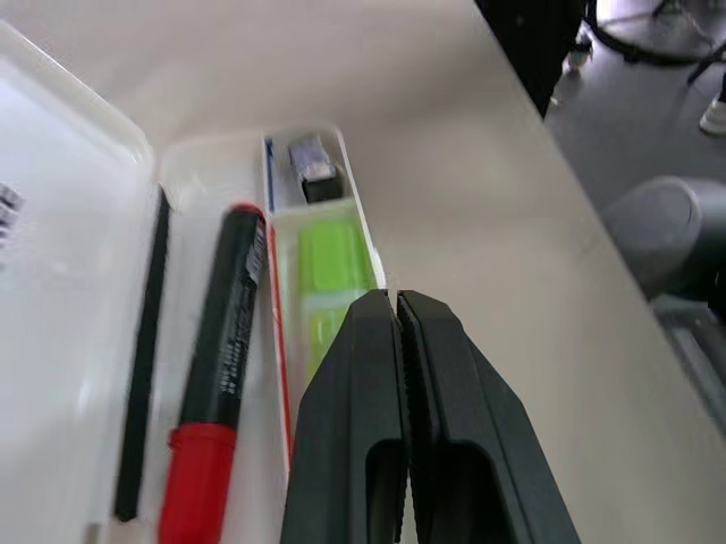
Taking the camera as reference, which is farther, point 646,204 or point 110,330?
point 646,204

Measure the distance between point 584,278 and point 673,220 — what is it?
0.628ft

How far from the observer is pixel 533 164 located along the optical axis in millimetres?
223

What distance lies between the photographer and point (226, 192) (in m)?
0.216

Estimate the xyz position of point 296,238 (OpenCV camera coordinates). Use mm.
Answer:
(-27, -14, 186)

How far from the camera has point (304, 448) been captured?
0.060 metres

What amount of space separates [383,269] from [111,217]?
4.40 inches

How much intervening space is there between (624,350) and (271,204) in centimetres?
15.4

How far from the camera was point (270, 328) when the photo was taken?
16.6 centimetres

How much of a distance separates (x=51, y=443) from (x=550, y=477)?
12.8 cm

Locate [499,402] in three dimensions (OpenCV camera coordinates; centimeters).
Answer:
(2.1, 1.9, 6.6)

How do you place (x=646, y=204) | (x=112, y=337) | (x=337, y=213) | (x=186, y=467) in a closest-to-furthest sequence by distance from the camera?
(x=186, y=467) < (x=112, y=337) < (x=337, y=213) < (x=646, y=204)

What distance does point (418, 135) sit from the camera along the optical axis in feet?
0.791

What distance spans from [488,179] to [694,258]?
0.193m

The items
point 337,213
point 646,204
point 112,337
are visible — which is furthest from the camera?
point 646,204

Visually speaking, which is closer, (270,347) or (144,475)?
(144,475)

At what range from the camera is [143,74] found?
298 mm

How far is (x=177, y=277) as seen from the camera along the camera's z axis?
18.5 cm

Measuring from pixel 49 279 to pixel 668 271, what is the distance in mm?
364

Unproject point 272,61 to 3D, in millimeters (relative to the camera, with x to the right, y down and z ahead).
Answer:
(-59, -141, 297)

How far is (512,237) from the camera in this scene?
19.5cm

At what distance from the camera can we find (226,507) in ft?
0.423
